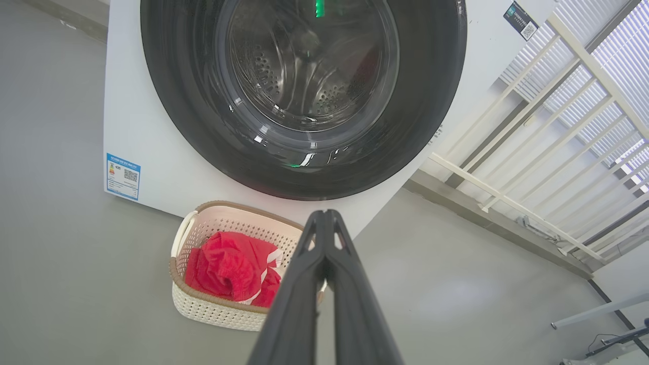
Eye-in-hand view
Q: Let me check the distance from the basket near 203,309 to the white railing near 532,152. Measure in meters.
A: 1.922
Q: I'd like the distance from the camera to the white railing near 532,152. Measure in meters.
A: 1.517
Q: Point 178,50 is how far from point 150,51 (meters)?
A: 0.041
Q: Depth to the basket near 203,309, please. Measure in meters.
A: 0.394
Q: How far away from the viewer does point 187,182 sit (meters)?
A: 0.529
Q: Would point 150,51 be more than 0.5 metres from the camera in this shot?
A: No.
